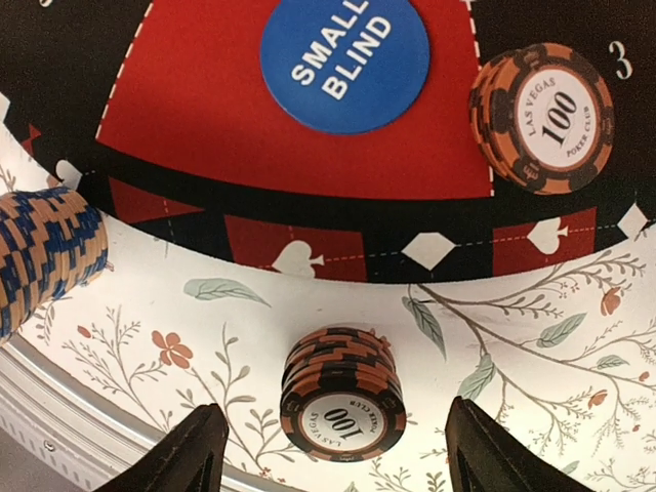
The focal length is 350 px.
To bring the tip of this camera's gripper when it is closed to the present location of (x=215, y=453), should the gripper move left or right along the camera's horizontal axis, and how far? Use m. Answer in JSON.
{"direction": "left", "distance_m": 0.035}

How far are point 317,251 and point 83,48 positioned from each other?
115 mm

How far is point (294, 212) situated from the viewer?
0.345ft

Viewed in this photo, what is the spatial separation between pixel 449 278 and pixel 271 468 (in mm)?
126

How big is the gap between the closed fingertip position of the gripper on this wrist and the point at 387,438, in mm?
20

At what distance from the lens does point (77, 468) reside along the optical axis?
0.556 feet

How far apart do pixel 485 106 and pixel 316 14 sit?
0.176 ft

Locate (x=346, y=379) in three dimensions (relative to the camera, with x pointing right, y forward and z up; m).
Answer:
(0.005, 0.094, -0.038)

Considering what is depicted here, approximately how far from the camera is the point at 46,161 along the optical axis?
0.10 meters

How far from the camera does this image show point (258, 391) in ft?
0.43

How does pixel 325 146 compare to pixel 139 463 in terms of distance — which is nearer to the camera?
pixel 139 463

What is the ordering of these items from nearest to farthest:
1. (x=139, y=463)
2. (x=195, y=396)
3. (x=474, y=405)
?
(x=139, y=463) < (x=474, y=405) < (x=195, y=396)

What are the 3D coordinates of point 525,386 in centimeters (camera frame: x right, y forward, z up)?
(8.2, 12.3, -6.0)

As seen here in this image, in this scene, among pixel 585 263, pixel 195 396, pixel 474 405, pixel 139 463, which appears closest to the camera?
pixel 139 463

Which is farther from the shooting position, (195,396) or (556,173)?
(195,396)

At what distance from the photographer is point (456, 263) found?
10.6 centimetres

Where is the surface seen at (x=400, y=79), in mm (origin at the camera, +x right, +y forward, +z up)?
(19, 88, 45)

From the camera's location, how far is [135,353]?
13.0cm

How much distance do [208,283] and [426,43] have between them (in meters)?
0.10

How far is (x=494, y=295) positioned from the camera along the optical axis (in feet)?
0.37

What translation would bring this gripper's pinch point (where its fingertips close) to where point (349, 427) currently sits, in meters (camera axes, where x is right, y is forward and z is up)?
(0.005, 0.005, -0.005)

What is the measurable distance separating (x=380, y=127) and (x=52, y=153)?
12.4 cm

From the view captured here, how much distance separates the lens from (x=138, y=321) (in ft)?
0.41

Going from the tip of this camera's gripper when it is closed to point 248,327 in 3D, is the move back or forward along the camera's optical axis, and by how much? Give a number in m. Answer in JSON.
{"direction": "forward", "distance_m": 0.028}

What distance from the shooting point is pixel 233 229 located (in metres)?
0.11

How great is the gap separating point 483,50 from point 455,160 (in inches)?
1.40
